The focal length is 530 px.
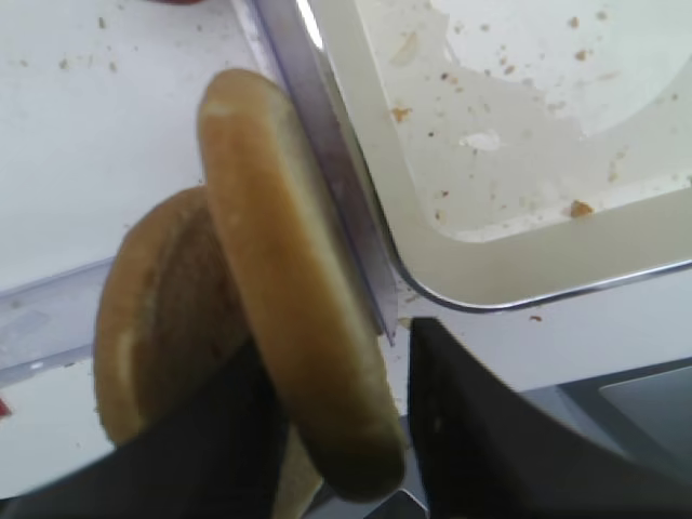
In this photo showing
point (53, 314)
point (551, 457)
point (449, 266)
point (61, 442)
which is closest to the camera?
point (551, 457)

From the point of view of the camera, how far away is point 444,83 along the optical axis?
0.488 feet

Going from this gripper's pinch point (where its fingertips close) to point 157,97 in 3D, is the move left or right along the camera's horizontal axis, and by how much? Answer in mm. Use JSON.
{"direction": "left", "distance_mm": 57}

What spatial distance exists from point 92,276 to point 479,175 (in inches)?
5.37

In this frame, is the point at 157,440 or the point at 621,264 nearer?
the point at 157,440

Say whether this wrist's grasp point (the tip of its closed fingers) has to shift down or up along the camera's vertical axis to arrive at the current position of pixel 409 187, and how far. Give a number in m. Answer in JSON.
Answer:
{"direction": "up", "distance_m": 0.042}

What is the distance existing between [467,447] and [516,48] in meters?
0.110

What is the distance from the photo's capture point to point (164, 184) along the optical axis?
0.170 m

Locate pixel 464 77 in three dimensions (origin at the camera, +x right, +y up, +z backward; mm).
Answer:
(33, 44, -148)

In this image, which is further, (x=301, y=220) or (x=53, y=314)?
(x=53, y=314)

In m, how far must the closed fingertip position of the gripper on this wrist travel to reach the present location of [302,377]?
0.043

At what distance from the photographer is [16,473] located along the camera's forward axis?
24.1 cm

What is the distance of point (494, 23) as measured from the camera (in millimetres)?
141

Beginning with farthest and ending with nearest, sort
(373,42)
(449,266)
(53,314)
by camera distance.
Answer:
(53,314) → (449,266) → (373,42)

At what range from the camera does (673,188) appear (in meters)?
0.159

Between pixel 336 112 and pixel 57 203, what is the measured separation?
98mm

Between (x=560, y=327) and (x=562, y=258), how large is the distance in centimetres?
4.0

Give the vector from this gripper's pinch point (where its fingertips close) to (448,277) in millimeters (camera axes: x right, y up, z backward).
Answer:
(30, 15, -44)

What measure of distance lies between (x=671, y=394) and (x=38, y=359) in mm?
240

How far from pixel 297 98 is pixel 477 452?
0.112m

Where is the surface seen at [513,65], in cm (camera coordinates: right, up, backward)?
(4.5, 4.6, -14.6)

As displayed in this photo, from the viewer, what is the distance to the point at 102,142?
0.540ft

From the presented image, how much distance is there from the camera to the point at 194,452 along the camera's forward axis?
0.220 feet

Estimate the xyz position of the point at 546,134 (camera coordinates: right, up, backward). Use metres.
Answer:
(0.058, 0.029, -0.154)

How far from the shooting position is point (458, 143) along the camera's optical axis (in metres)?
0.156

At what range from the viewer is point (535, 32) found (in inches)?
5.58

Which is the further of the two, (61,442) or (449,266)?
(61,442)
